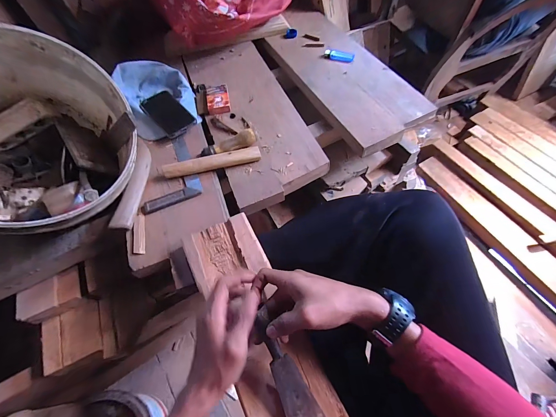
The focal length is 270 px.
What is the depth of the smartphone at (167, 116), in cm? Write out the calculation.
Edge pixels: (150, 96), (185, 130)
Physical span parallel to the image plane: about 11.4 cm
Span in pixels = sqrt((185 - 150)^2 + (130 - 96)^2) = 49 px
Depth = focal length * physical span / span in pixels = 270 * 11.4 / 49 = 62.8 cm
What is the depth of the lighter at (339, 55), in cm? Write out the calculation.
Edge pixels: (324, 53), (353, 59)
Physical span parallel to the image plane: about 8.3 cm
Span in pixels = sqrt((353 - 324)^2 + (59 - 53)^2) = 30 px
Depth = focal length * physical span / span in pixels = 270 * 8.3 / 30 = 74.7 cm
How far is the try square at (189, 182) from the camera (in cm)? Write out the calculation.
Edge pixels: (141, 208), (202, 185)
Physical span parallel to the image plane: about 13.8 cm
Span in pixels = sqrt((202 - 141)^2 + (208 - 185)^2) = 65 px
Depth = focal length * physical span / span in pixels = 270 * 13.8 / 65 = 57.3 cm
